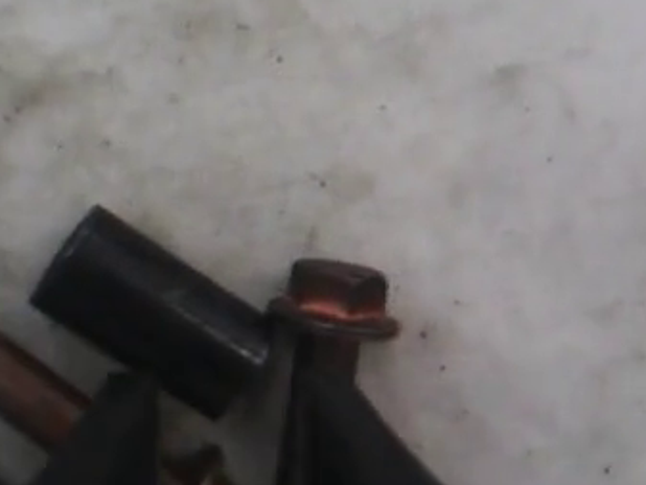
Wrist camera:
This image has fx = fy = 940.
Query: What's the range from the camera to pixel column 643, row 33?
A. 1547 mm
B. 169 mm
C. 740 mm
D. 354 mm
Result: B.
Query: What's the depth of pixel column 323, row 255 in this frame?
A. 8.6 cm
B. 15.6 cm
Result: B.
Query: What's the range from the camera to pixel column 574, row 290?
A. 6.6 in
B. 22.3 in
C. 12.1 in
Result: A.
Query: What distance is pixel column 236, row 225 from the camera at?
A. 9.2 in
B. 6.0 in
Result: B.
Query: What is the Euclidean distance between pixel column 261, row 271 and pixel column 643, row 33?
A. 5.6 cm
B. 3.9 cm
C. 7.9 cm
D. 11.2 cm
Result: C.
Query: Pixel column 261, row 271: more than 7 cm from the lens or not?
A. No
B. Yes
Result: B.
